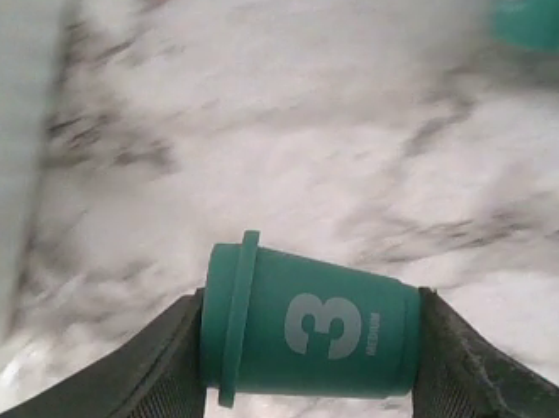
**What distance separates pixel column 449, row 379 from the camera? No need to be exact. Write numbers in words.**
Ten centimetres

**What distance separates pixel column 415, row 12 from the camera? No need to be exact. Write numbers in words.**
Twenty-three centimetres

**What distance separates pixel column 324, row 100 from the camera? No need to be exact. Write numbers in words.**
Twenty-five centimetres

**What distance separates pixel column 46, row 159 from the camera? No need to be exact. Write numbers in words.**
Thirty centimetres

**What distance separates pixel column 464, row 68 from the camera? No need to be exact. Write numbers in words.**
Twenty-three centimetres

